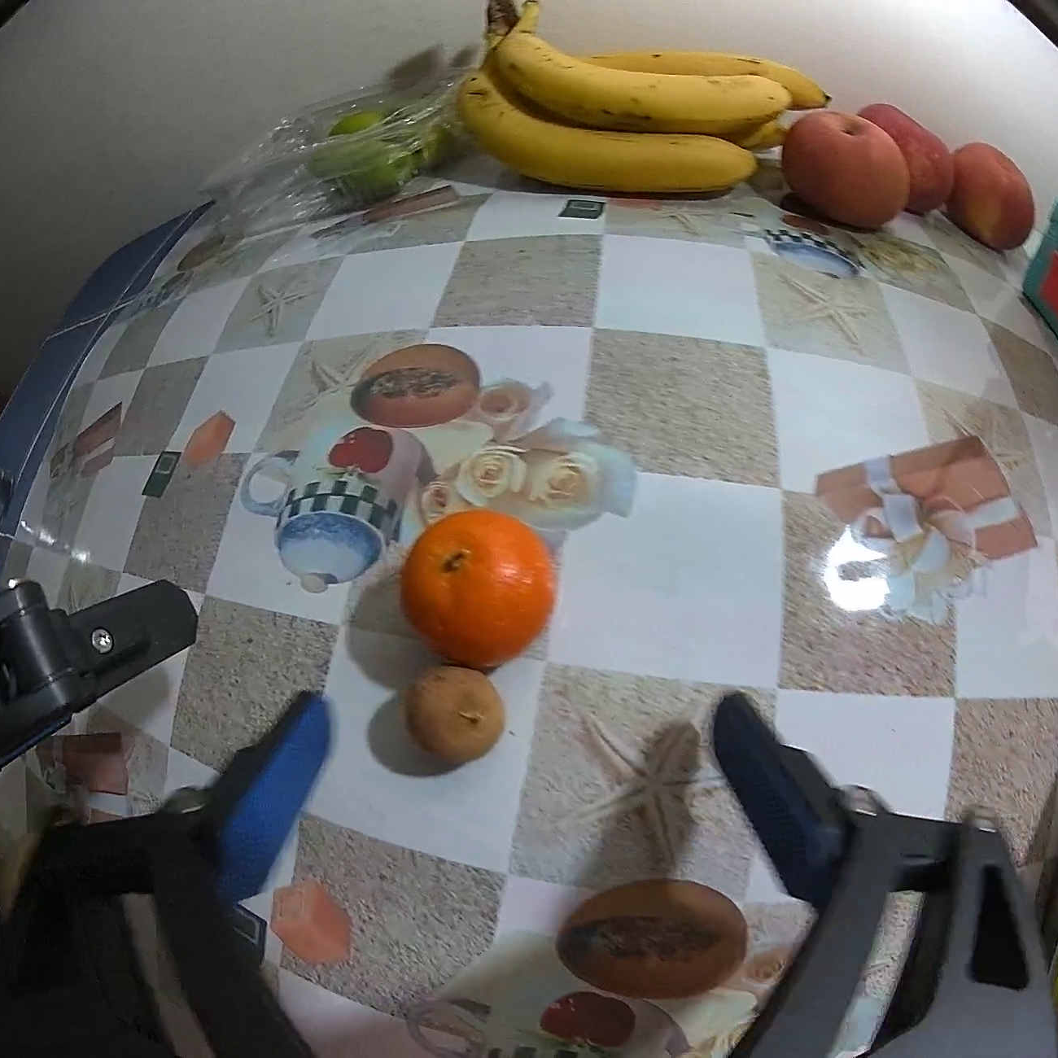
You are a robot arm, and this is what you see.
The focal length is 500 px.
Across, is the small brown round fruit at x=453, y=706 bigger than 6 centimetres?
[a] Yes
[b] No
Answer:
b
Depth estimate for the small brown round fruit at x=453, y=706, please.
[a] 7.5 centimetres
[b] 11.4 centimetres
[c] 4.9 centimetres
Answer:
b
